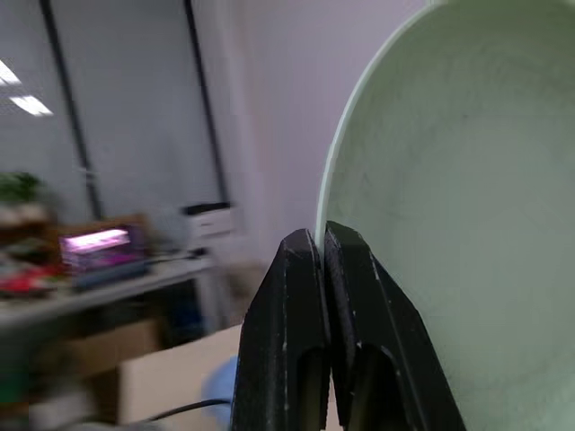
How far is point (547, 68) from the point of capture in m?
0.137

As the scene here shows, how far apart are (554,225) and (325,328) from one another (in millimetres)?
127

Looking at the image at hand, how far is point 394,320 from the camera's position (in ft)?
0.209

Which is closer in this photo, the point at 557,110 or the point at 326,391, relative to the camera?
the point at 326,391

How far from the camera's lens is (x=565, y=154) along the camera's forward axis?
0.468ft

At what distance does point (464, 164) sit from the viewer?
0.422 feet

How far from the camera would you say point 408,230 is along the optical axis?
0.118 meters

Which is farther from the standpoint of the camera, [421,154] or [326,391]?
[421,154]

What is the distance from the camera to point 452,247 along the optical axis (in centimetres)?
12.2

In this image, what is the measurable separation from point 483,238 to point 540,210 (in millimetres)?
32

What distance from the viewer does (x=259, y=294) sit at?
0.072 m

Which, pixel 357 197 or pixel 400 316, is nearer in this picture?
pixel 400 316

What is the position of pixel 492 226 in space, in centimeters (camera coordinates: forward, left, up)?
(13.0, -7.7, -0.4)

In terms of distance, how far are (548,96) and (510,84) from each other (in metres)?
0.019

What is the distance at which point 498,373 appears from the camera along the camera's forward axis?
0.416 feet

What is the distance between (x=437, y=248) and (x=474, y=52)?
0.072 m

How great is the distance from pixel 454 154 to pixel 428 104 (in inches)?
0.84

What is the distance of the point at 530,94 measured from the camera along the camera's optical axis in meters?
0.139

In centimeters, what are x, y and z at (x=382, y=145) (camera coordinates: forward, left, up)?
(11.3, -3.2, 2.2)

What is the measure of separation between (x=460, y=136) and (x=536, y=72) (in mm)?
45

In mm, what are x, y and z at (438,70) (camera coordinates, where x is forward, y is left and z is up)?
(119, -53, 49)
